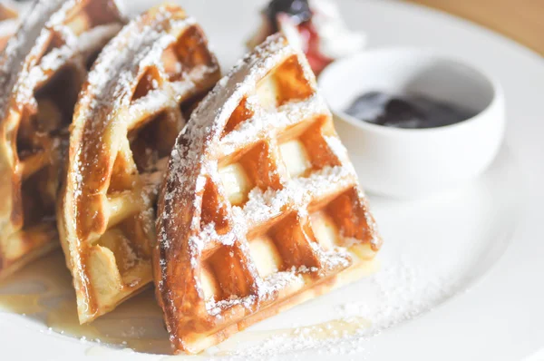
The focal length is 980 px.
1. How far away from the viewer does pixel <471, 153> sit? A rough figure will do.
0.37 m.
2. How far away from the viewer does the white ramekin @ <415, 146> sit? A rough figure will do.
0.36 m.
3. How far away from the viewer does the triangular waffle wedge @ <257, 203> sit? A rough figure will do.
0.31 m.
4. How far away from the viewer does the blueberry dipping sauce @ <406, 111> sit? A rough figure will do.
0.38 m.
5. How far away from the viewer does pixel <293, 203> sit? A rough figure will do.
0.31 m.
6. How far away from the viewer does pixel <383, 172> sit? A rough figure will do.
0.37 m.
